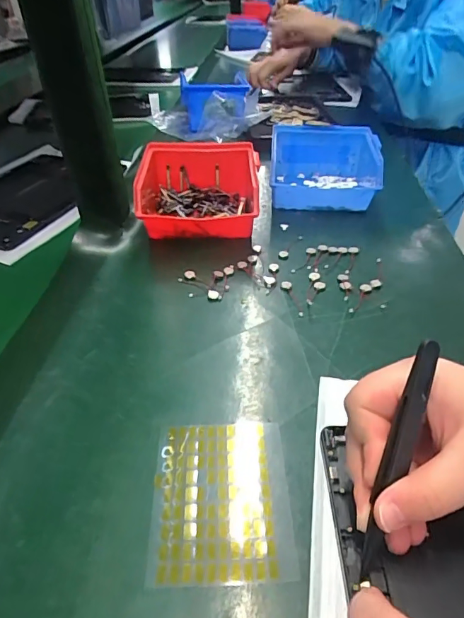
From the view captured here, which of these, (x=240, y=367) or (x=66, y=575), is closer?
(x=66, y=575)

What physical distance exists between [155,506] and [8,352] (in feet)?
0.579

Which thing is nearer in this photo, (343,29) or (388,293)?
(388,293)

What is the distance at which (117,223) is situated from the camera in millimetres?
465

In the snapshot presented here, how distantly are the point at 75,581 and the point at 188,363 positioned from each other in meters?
0.152

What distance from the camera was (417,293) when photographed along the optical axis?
387mm

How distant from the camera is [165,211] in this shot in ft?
1.607

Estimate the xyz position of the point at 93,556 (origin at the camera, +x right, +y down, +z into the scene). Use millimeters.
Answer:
(-70, 125, 219)

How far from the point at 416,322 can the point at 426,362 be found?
16.9 cm

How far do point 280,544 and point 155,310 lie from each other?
0.210 m

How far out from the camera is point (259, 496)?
0.241 metres

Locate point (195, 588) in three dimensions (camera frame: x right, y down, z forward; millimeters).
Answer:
(-17, 132, 205)

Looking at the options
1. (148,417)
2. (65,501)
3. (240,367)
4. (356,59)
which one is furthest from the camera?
(356,59)

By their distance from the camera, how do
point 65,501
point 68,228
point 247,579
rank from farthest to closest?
point 68,228, point 65,501, point 247,579

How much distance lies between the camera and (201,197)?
50.5cm

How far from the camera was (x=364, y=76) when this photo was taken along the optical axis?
0.707 metres

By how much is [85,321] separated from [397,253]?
30.6 centimetres

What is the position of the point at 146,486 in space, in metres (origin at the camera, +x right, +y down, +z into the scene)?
(-0.049, 0.102, 0.249)

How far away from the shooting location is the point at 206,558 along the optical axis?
215 mm

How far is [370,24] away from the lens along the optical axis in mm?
768

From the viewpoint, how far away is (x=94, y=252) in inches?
16.74

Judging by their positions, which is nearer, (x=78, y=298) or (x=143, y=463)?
(x=143, y=463)

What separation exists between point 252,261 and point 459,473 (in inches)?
10.70
